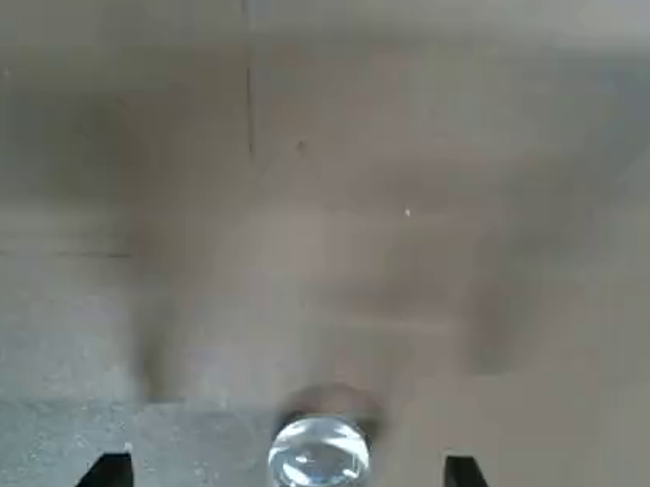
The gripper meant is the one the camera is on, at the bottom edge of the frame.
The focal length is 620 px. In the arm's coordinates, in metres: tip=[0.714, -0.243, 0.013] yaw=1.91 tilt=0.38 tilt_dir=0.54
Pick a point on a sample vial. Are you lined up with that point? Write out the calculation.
Sample vial: at (317, 456)
Spot straight below the gripper: (290, 446)
Error right in the image: about 0.007 m
Error up in the image: about -0.004 m
Image right, in the arm's axes = (cos(yaw), sin(yaw)) = (cos(1.91), sin(1.91)) = (-0.333, 0.943)
Image up, in the arm's axes = (-sin(yaw), cos(yaw)) = (-0.943, -0.333)
Move = error right * image right + error up * image up = 0.007 * (-0.333, 0.943) + (-0.004) * (-0.943, -0.333) = (0.001, 0.008) m
Target = tip + move = (0.714, -0.243) + (0.001, 0.008) = (0.715, -0.235) m
Length of the move = sqrt(0.001^2 + 0.008^2) = 0.008 m
Lined up (within 0.02 m)? 0.008 < 0.02, so yes
